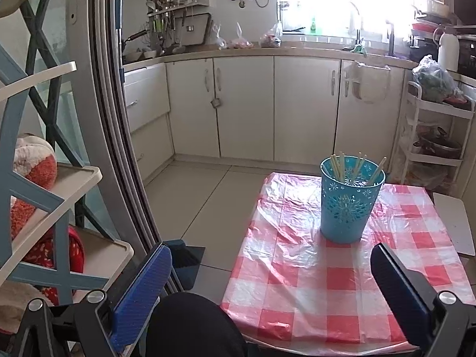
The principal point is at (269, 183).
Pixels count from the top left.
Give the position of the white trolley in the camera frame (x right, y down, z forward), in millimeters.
(858, -188, 1094)
